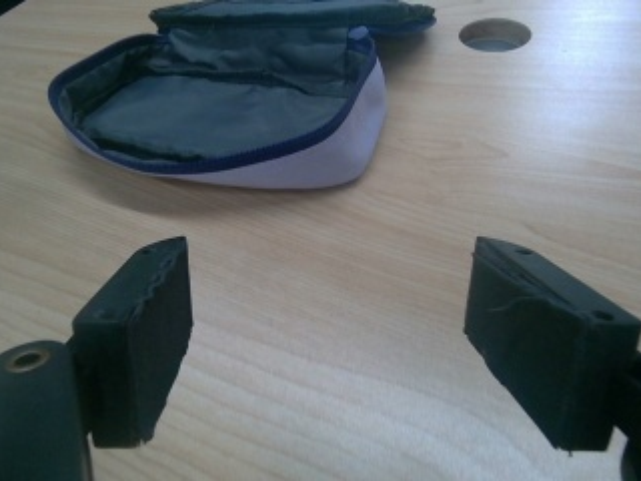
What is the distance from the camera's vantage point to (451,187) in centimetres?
24.1

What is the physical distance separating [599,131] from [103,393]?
283mm

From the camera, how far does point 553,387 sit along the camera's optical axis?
0.076 metres

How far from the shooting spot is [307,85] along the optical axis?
1.001ft

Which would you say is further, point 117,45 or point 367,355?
point 117,45

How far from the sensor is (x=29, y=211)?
267 millimetres

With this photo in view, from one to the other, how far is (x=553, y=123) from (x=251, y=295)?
203mm

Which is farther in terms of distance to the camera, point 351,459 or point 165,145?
point 165,145

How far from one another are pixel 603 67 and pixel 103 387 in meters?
0.343

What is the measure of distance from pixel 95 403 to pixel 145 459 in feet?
0.408

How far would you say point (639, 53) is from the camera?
0.977 feet

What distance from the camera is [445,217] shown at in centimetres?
22.9

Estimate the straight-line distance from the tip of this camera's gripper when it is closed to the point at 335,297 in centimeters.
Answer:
9.6

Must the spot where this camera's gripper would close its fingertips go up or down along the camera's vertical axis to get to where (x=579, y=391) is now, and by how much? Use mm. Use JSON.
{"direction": "down", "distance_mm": 18}

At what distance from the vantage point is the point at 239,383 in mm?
184

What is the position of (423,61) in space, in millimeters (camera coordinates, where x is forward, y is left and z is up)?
(322, -75, 131)

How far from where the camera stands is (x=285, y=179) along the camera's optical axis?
23.3cm

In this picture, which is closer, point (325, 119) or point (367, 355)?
point (367, 355)

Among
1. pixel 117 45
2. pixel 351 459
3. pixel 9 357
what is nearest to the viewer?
pixel 9 357

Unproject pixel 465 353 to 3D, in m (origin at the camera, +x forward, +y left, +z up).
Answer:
(0.183, -0.059, -0.047)

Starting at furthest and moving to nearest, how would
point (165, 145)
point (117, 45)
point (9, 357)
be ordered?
1. point (117, 45)
2. point (165, 145)
3. point (9, 357)

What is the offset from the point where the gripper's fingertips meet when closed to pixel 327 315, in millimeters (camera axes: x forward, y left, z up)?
(88, -2, -28)

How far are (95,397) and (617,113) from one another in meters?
0.303

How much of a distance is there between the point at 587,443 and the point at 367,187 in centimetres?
18.6

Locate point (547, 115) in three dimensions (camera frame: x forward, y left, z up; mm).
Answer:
(270, -136, 75)

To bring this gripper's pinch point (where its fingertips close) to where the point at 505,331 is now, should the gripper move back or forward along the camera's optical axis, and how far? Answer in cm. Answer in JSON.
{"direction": "back", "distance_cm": 2.6}

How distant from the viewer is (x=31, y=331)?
21.1 centimetres
